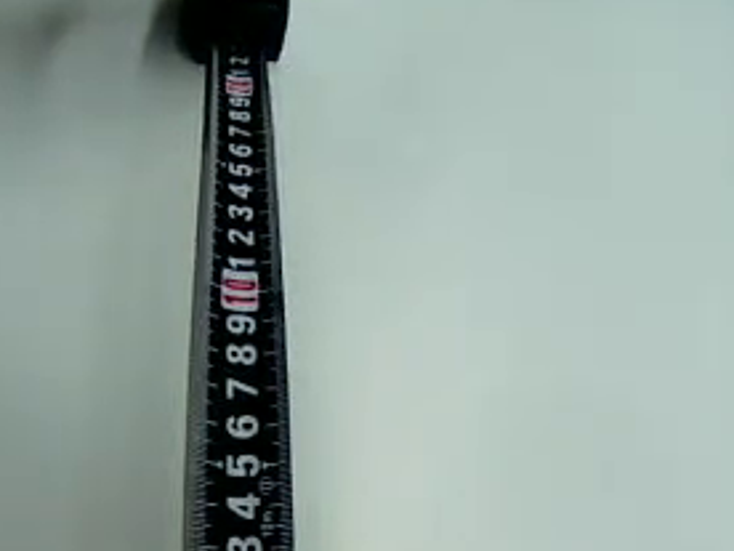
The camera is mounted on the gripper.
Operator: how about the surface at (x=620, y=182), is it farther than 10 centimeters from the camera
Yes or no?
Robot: yes
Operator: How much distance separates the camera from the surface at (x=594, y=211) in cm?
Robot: 21.3
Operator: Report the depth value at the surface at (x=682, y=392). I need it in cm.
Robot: 17.4
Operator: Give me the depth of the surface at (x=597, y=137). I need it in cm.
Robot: 24.4
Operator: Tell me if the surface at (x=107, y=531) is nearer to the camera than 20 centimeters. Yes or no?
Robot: yes
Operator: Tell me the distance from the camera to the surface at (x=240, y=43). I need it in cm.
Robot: 22.0
